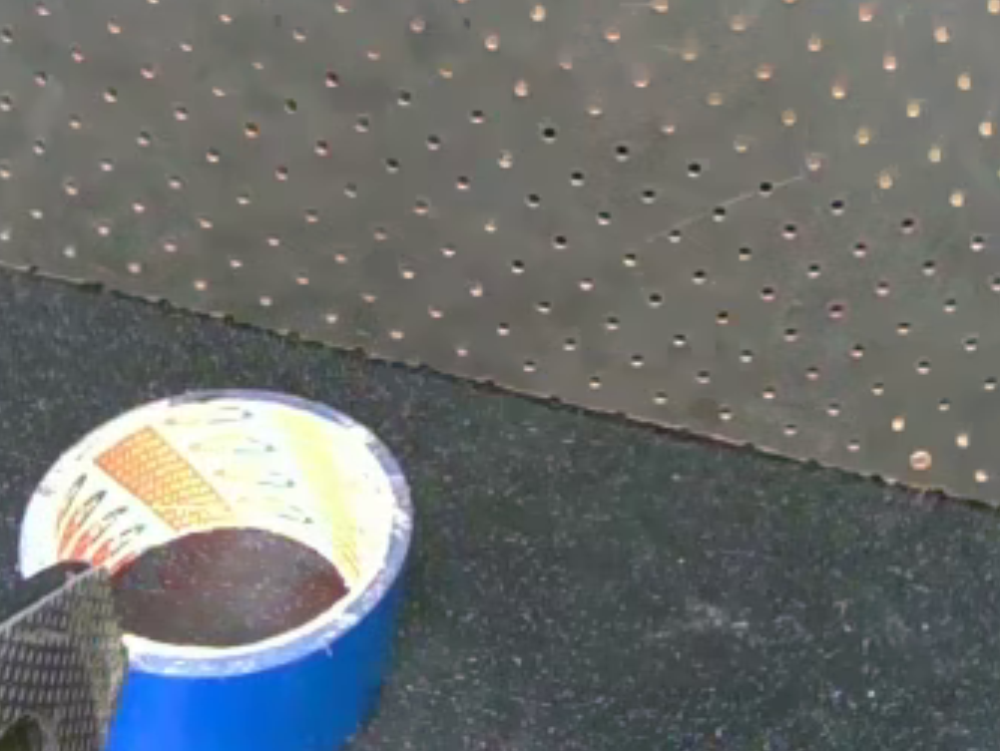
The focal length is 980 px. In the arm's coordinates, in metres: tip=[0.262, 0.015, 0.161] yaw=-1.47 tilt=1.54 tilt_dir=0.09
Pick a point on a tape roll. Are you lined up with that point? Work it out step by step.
Tape roll: pixel (214, 581)
Going straight down, the gripper lands: below the image
Gap right in the image ≈ -0.068 m
Gap up in the image ≈ 0.123 m
Image right, in the arm's axes = (cos(yaw), sin(yaw)) = (cos(-1.47), sin(-1.47)) = (0.101, -0.995)
Image up, in the arm's axes = (-sin(yaw), cos(yaw)) = (0.995, 0.101)
Move = gap right × image right + gap up × image up = -0.068 × (0.101, -0.995) + 0.123 × (0.995, 0.101) = (0.116, 0.080) m
Goal = tip + move = (0.262, 0.015) + (0.116, 0.080) = (0.378, 0.095) m
Distance to move = √(0.116² + 0.080²) = 0.141 m
Lined up (within 0.02 m)? 0.141 ≥ 0.02, so no
